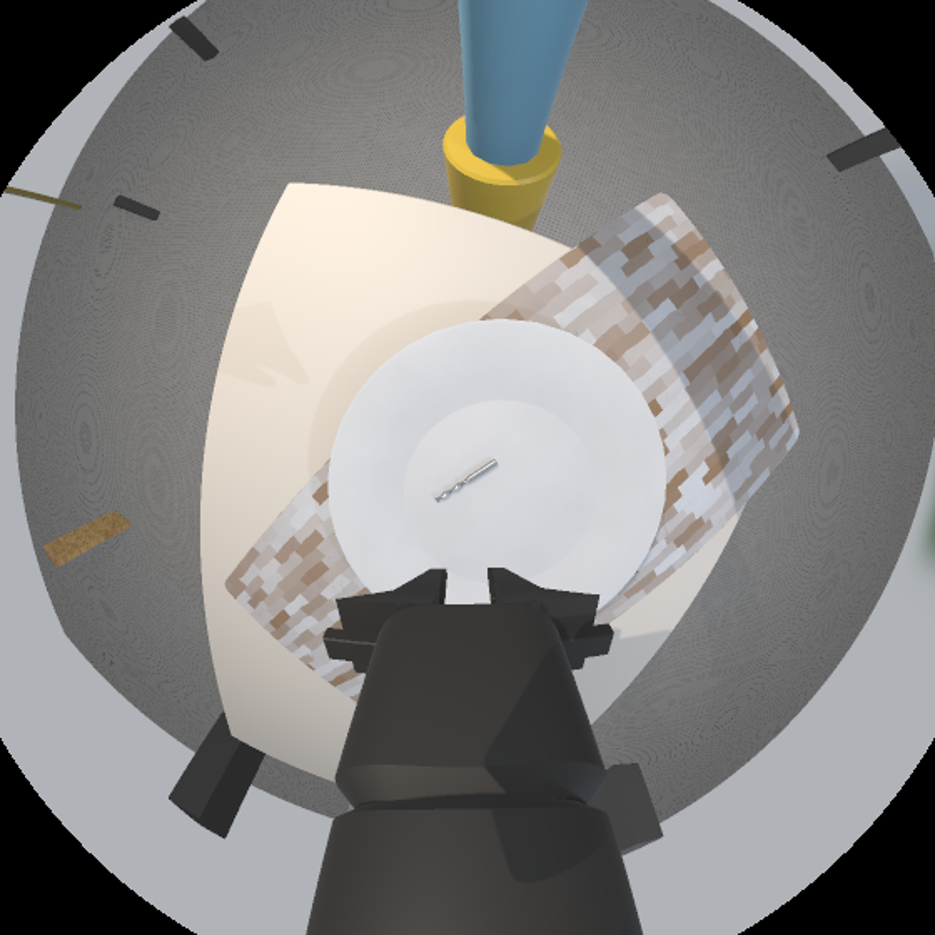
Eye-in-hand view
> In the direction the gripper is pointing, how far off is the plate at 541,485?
10.8 centimeters
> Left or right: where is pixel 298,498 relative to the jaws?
left
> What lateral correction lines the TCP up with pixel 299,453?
left by 13.2 centimeters
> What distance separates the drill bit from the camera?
23.7 centimeters
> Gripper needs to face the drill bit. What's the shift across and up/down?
right by 0.3 centimeters and up by 1.3 centimeters
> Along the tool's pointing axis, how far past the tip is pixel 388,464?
10.6 centimeters
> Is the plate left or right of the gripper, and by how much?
right by 5.5 centimeters
